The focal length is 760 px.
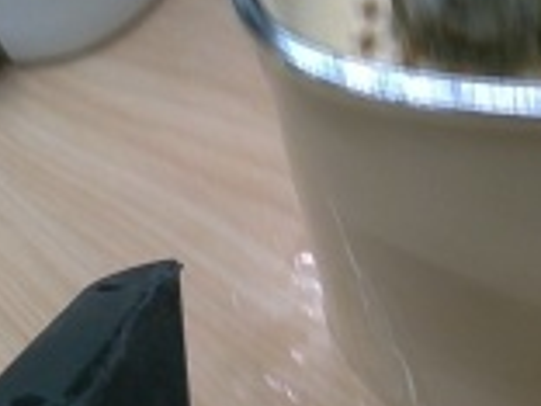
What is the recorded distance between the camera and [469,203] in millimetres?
128

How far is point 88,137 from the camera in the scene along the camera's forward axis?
0.315 meters

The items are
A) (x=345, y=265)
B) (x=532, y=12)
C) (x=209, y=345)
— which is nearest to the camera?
(x=532, y=12)

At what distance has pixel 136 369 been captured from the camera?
0.273ft

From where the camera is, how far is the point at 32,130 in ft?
1.062

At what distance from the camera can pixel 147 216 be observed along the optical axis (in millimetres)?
281

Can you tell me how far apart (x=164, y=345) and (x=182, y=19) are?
29.0 cm

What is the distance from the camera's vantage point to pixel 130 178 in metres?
0.295

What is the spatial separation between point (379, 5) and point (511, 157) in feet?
0.215

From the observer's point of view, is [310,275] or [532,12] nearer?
[532,12]

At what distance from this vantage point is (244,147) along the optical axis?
298 mm

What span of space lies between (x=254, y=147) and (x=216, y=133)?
18mm

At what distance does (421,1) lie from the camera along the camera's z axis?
0.157m

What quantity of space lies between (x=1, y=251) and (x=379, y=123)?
195 millimetres

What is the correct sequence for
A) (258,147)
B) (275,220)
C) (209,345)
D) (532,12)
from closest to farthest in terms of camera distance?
(532,12), (209,345), (275,220), (258,147)

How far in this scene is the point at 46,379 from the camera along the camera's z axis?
7.2cm

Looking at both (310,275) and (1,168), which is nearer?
(310,275)

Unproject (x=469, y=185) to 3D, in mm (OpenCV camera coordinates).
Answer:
(34, -3, 125)

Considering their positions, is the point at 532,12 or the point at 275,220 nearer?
the point at 532,12

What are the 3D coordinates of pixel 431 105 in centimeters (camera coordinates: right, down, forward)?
(2.5, -1.5, 11.4)

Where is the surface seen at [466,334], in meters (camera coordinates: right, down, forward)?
(0.043, 0.028, 0.158)

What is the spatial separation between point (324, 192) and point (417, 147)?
0.033 meters
